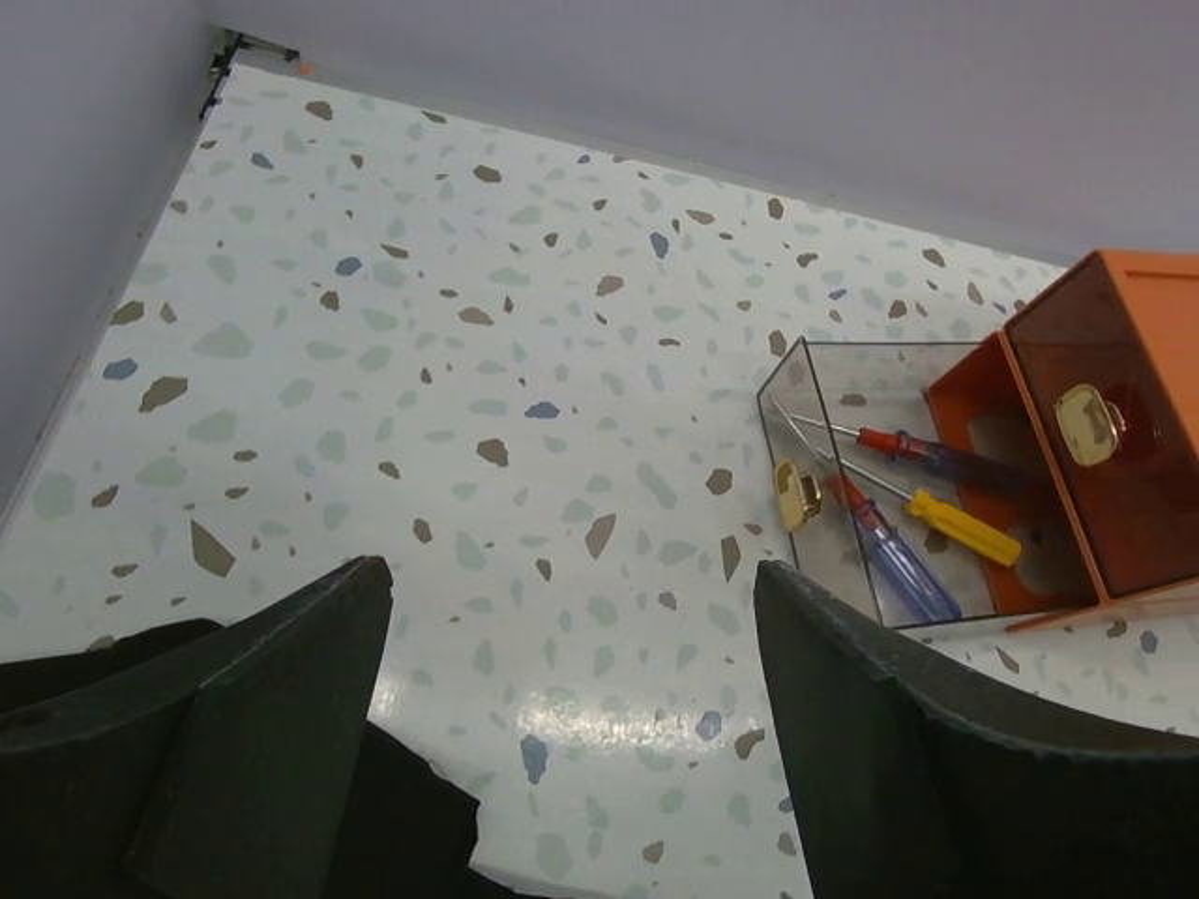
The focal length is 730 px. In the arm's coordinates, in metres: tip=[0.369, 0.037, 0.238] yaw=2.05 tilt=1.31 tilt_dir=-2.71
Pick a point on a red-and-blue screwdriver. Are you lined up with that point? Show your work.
Red-and-blue screwdriver: at (960, 467)
Spot straight below the gripper: (496, 717)
Error right in the image: about 0.275 m
Error up in the image: about 0.154 m
Image right, in the arm's axes = (cos(yaw), sin(yaw)) = (cos(2.05), sin(2.05)) = (-0.461, 0.887)
Image up, in the arm's axes = (-sin(yaw), cos(yaw)) = (-0.887, -0.461)
Move = error right * image right + error up * image up = 0.275 * (-0.461, 0.887) + 0.154 * (-0.887, -0.461) = (-0.263, 0.173) m
Target = tip + move = (0.369, 0.037) + (-0.263, 0.173) = (0.106, 0.210) m
Length of the move = sqrt((-0.263)^2 + 0.173^2) = 0.315 m
Lined up (within 0.02 m)? 0.315 >= 0.02, so no
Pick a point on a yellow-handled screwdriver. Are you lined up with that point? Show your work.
Yellow-handled screwdriver: at (960, 525)
Spot straight below the gripper: (496, 717)
Error right in the image: about 0.259 m
Error up in the image: about 0.110 m
Image right, in the arm's axes = (cos(yaw), sin(yaw)) = (cos(2.05), sin(2.05)) = (-0.461, 0.887)
Image up, in the arm's axes = (-sin(yaw), cos(yaw)) = (-0.887, -0.461)
Move = error right * image right + error up * image up = 0.259 * (-0.461, 0.887) + 0.110 * (-0.887, -0.461) = (-0.217, 0.179) m
Target = tip + move = (0.369, 0.037) + (-0.217, 0.179) = (0.152, 0.216) m
Length of the move = sqrt((-0.217)^2 + 0.179^2) = 0.281 m
Lined up (within 0.02 m)? 0.281 >= 0.02, so no
